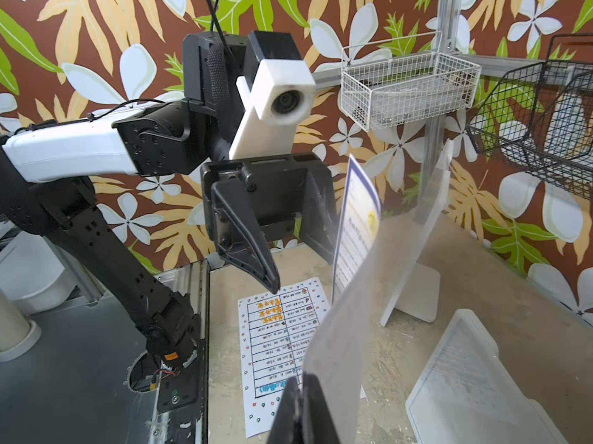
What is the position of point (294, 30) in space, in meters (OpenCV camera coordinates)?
(-0.005, -0.393, 0.640)

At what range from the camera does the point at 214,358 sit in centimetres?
58.9

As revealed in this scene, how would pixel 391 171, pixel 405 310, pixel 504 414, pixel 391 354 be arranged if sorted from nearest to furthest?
1. pixel 504 414
2. pixel 391 354
3. pixel 405 310
4. pixel 391 171

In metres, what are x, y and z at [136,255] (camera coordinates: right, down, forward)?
(-0.440, 0.086, 0.789)

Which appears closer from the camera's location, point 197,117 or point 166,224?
point 197,117

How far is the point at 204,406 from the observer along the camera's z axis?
514mm

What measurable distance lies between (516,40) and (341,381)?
0.732 meters

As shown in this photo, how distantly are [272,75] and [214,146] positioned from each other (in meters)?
0.145

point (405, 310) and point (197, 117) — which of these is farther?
point (405, 310)

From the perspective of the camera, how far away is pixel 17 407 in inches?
22.08

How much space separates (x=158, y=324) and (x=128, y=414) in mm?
171

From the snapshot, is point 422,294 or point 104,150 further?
point 422,294

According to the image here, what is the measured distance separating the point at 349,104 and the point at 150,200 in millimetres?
538

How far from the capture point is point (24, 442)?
50.7 cm

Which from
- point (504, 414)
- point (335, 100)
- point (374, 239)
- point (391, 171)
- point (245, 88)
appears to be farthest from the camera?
point (391, 171)

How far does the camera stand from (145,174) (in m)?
0.315

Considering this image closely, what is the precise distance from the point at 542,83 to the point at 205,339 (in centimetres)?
80.2

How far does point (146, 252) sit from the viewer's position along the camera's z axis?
79.4cm

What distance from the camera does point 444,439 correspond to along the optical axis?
14.42 inches

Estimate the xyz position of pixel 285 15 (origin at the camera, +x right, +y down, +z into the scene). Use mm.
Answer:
(-24, -413, 621)

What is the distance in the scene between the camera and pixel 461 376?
13.41 inches

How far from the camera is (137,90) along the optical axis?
612mm

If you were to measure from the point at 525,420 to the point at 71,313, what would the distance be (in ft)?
3.112
